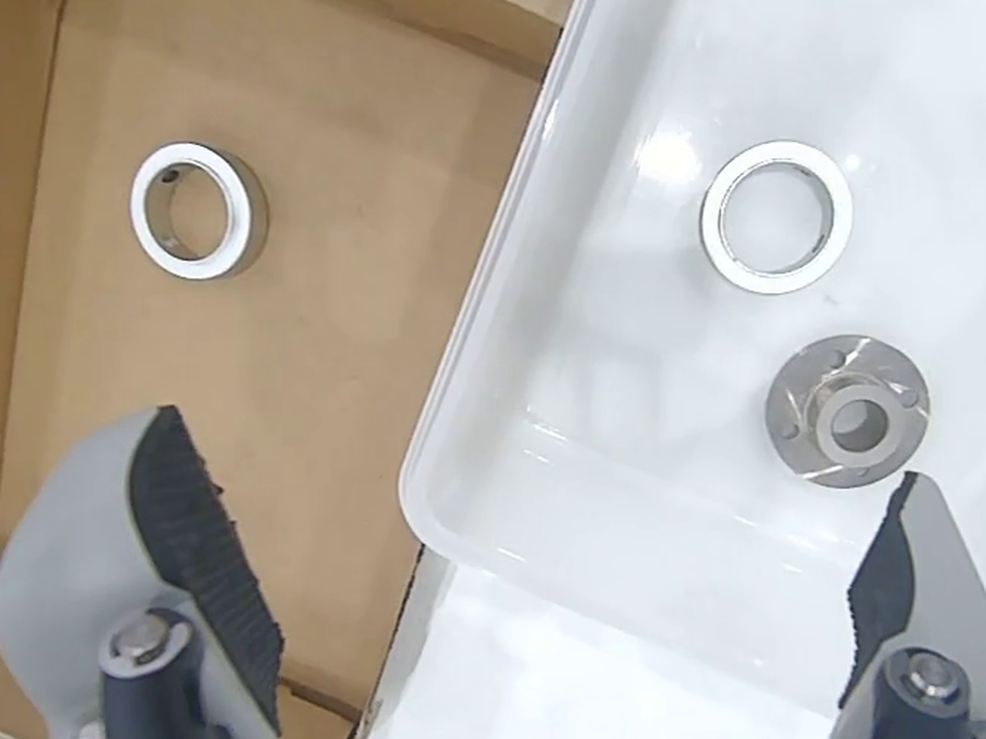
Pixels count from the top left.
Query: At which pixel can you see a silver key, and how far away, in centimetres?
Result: not in frame
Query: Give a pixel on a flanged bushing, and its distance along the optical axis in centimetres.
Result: (850, 412), 24.1 cm
